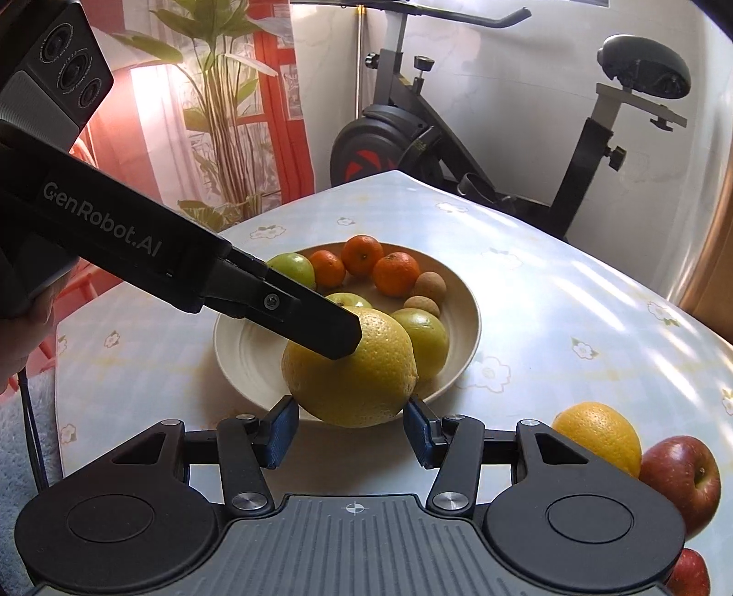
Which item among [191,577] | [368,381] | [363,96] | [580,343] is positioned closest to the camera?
[191,577]

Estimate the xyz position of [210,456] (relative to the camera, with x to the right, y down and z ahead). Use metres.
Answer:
(-0.039, 0.037, 0.081)

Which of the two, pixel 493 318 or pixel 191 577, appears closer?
pixel 191 577

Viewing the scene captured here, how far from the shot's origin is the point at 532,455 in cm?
6.7

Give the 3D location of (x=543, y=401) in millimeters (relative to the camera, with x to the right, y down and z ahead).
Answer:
(131, 57, 204)

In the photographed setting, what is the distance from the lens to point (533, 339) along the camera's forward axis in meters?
0.248

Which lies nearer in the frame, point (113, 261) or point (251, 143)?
point (113, 261)

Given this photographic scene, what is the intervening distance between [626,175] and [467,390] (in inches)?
36.77

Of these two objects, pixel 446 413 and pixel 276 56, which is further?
pixel 276 56

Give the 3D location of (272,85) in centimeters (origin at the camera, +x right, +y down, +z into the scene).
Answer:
(-19.0, -54.5, 63.6)

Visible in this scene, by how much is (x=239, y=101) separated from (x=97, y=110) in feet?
1.048

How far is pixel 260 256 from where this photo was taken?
14.36 inches

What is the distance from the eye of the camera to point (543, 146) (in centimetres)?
81.9

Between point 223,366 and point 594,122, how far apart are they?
759 millimetres

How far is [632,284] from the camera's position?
296 mm

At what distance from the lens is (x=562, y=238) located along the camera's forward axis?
0.676 metres

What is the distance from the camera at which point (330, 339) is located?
0.114m

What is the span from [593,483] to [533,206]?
79.7 cm

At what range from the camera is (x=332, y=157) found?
109.6 cm

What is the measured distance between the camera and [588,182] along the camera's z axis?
0.553m

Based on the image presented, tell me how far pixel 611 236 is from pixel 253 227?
39.11 inches

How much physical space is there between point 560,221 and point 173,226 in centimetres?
80.7

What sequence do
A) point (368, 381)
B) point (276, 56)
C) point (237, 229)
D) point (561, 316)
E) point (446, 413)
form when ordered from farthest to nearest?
point (276, 56)
point (237, 229)
point (561, 316)
point (446, 413)
point (368, 381)
